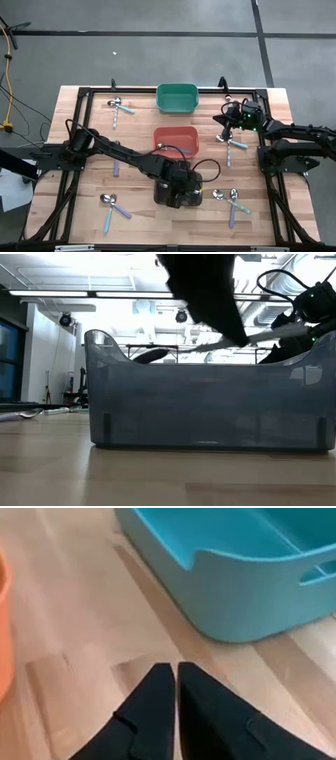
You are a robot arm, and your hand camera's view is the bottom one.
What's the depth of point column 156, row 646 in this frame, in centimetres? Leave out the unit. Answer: 26.3
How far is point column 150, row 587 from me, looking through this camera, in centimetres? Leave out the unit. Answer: 30.0
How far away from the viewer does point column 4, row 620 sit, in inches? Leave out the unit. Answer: 7.0
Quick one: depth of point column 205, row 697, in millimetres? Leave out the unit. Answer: 83
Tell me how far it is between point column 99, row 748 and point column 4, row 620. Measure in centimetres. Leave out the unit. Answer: 13.1
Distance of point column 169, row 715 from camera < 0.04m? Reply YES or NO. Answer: NO
